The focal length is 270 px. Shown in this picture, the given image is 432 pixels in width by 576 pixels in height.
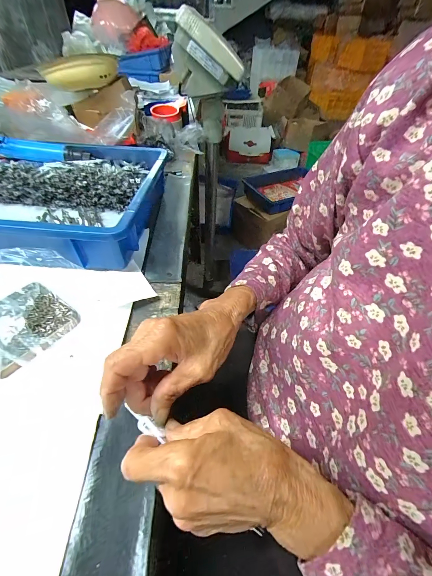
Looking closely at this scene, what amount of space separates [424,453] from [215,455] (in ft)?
0.37

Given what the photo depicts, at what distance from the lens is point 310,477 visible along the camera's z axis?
16.4cm

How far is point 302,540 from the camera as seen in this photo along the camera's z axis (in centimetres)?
16.0

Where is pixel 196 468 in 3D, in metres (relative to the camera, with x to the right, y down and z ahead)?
(-0.011, 0.101, 0.153)

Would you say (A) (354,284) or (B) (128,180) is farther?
(B) (128,180)

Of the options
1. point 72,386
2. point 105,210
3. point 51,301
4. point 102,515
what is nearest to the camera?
point 102,515

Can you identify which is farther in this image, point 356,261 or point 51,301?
point 51,301

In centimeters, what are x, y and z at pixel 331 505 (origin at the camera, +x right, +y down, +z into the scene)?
(6.7, 12.5, 15.6)

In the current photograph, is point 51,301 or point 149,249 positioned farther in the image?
point 149,249

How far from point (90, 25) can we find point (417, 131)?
2613mm

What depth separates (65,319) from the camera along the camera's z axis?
32.1 cm

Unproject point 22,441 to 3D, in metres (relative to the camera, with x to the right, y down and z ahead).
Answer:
(-0.180, 0.142, 0.256)

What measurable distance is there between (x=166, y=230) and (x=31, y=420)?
1.040 feet

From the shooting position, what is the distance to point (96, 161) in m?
0.52

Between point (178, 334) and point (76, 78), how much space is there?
836 mm

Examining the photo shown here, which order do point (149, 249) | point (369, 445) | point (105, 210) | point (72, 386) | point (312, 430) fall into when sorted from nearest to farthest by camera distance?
point (369, 445) → point (312, 430) → point (72, 386) → point (149, 249) → point (105, 210)

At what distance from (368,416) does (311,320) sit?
7.8cm

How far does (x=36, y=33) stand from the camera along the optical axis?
1.48m

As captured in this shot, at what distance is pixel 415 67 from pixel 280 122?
2.69m

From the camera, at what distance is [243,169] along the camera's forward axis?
2514 mm

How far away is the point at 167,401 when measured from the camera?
0.21m

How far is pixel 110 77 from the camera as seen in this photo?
0.73m

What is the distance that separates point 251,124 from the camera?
2.42 m
